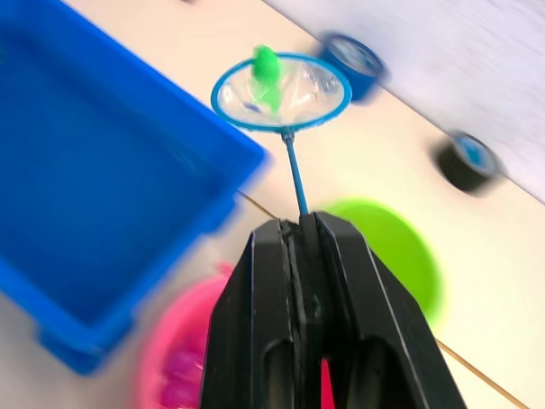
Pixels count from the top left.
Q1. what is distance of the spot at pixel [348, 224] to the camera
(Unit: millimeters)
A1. 80 mm

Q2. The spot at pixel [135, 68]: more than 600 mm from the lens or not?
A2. no

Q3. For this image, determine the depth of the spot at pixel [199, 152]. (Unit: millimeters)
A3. 325 mm

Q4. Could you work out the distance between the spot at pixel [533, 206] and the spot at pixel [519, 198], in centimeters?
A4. 3.1 cm

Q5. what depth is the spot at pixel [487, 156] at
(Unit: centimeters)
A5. 49.9 cm

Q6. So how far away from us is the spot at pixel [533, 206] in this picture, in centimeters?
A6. 57.3 cm

